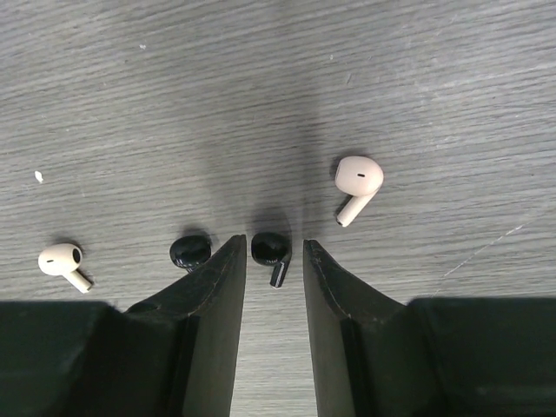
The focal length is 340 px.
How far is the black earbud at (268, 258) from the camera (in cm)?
15.2
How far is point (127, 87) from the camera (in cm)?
13.3
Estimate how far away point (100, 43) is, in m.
0.127
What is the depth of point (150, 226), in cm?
16.2
